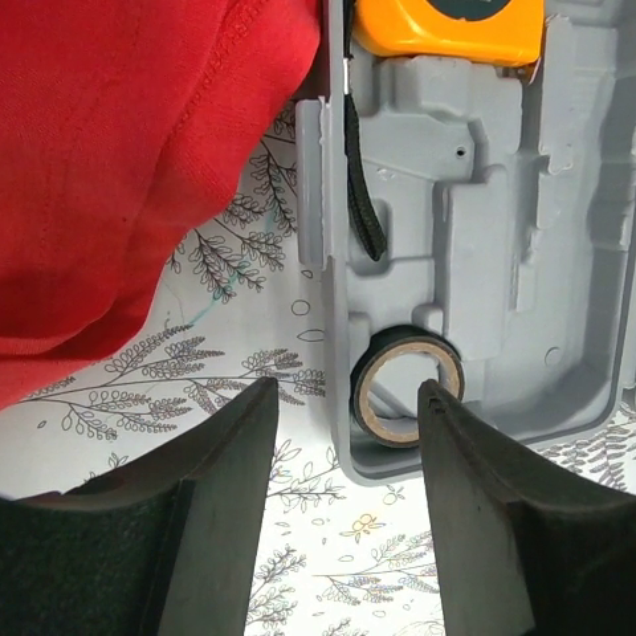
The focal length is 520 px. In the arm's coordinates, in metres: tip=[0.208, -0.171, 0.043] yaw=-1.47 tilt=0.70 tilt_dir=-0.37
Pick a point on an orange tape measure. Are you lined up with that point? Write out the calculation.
Orange tape measure: at (494, 32)
Where the gripper would land if it went straight down: (322, 365)
Gap right in the image: about 0.049 m
Gap up in the image: about 0.101 m
Image right, in the arm's axes = (cos(yaw), sin(yaw)) = (cos(-1.47), sin(-1.47)) = (0.101, -0.995)
Image up, in the arm's axes = (-sin(yaw), cos(yaw)) = (0.995, 0.101)
Move = gap right * image right + gap up * image up = 0.049 * (0.101, -0.995) + 0.101 * (0.995, 0.101) = (0.105, -0.039) m
Goal = tip + move = (0.208, -0.171) + (0.105, -0.039) = (0.313, -0.210) m
Distance to move = sqrt(0.105^2 + (-0.039)^2) = 0.112 m
Lined up (within 0.02 m)? 0.112 >= 0.02, so no
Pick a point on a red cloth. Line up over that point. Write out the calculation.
Red cloth: at (97, 125)
Where the gripper would land if it went straight down: (322, 365)
Gap right in the image: about -0.057 m
Gap up in the image: about 0.070 m
Image right, in the arm's axes = (cos(yaw), sin(yaw)) = (cos(-1.47), sin(-1.47)) = (0.101, -0.995)
Image up, in the arm's axes = (-sin(yaw), cos(yaw)) = (0.995, 0.101)
Move = gap right * image right + gap up * image up = -0.057 * (0.101, -0.995) + 0.070 * (0.995, 0.101) = (0.064, 0.064) m
Goal = tip + move = (0.208, -0.171) + (0.064, 0.064) = (0.272, -0.107) m
Distance to move = sqrt(0.064^2 + 0.064^2) = 0.091 m
Already lined up (within 0.02 m)? 0.091 >= 0.02, so no
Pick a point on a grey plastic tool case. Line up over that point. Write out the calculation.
Grey plastic tool case: at (581, 219)
Where the gripper would land if it went straight down: (322, 365)
Gap right in the image: about 0.103 m
Gap up in the image: about 0.045 m
Image right, in the arm's axes = (cos(yaw), sin(yaw)) = (cos(-1.47), sin(-1.47)) = (0.101, -0.995)
Image up, in the arm's axes = (-sin(yaw), cos(yaw)) = (0.995, 0.101)
Move = gap right * image right + gap up * image up = 0.103 * (0.101, -0.995) + 0.045 * (0.995, 0.101) = (0.055, -0.098) m
Goal = tip + move = (0.208, -0.171) + (0.055, -0.098) = (0.263, -0.269) m
Distance to move = sqrt(0.055^2 + (-0.098)^2) = 0.112 m
Already lined up (within 0.02 m)? 0.112 >= 0.02, so no
